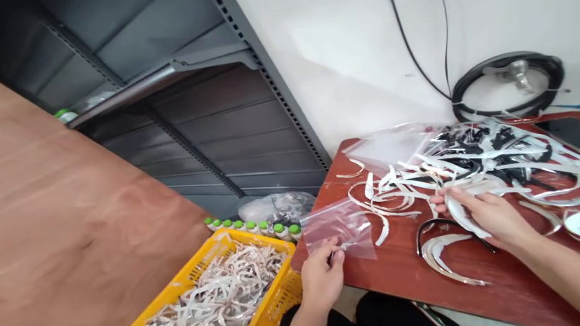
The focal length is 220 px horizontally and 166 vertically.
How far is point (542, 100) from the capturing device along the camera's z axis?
0.534 m

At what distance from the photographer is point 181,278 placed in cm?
88.0

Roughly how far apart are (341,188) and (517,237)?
0.349m

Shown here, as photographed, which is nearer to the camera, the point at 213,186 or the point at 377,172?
the point at 377,172

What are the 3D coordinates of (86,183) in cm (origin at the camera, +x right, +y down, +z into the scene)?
(-76.1, 9.9, 83.9)

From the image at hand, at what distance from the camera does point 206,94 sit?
818 mm

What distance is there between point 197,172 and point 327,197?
0.982 metres

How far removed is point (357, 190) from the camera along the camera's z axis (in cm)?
55.7

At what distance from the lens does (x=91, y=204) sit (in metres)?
0.855

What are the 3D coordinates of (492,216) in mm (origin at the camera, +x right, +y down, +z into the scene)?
(282, 99, 313)

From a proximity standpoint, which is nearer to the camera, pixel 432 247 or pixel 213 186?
pixel 432 247

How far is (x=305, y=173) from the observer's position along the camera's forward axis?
3.615 feet

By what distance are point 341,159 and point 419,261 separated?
1.352 feet

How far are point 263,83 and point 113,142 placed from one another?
1.756 metres

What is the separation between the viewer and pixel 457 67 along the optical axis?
20.52 inches

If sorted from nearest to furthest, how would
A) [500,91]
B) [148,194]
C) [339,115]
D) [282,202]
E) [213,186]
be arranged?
1. [500,91]
2. [339,115]
3. [148,194]
4. [282,202]
5. [213,186]

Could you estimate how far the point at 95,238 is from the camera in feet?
2.846

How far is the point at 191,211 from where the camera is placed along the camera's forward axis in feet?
3.941

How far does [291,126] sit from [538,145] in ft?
2.126

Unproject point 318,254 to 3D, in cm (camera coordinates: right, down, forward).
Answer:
(5.1, 21.5, 40.3)

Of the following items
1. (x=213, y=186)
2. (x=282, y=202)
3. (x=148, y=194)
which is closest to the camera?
(x=148, y=194)

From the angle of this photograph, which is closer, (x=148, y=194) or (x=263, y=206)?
(x=148, y=194)

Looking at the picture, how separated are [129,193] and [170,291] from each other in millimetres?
517
